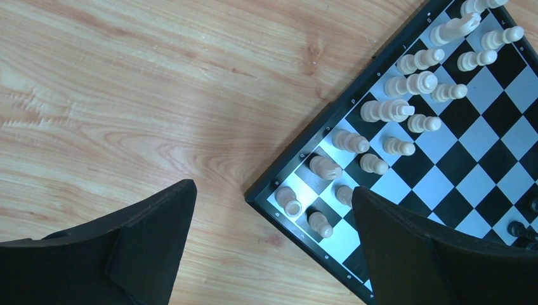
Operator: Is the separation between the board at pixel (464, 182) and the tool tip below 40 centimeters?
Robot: yep
